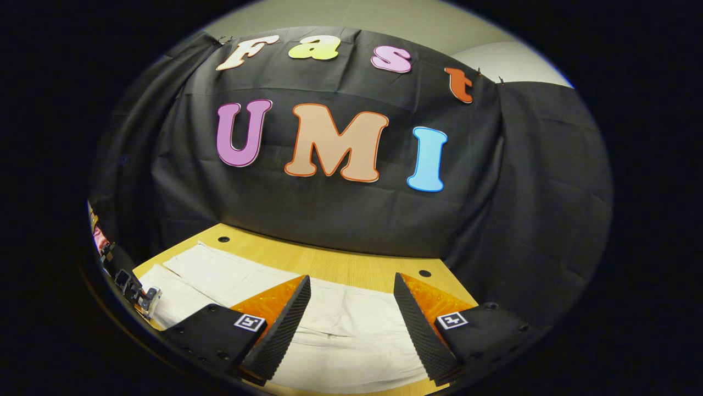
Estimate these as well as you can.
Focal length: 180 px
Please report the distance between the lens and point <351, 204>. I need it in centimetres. 63.1 centimetres.
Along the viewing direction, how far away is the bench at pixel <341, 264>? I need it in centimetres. 58.7 centimetres.
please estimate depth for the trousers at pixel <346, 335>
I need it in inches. 10.9 inches.
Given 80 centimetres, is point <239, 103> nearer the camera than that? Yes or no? Yes.
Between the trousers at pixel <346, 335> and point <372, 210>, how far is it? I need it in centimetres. 47.6 centimetres.
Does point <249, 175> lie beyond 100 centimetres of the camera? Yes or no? No.
